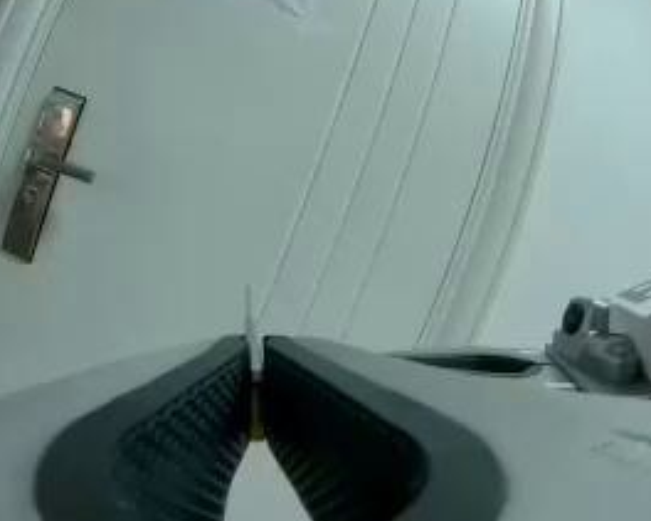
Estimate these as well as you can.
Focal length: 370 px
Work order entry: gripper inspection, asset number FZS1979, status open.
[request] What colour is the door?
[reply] The door looks white, with a slight greenish-grey tint.
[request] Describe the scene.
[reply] Dark, ridged gripper fingers point forward over a pale surface, with a thin, light-coloured item between their tips. Behind them is a pale door with grooved lines and a metal handle on a long plate. Part of a grey mechanical device is visible at the right edge.
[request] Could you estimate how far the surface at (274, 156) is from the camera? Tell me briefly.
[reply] 25.1 inches or so.
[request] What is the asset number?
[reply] The asset number is FZS1979.
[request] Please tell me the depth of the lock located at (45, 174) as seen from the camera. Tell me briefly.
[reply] Close to 21.3 inches.
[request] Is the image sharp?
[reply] No, the image is rather soft and lacks fine detail.
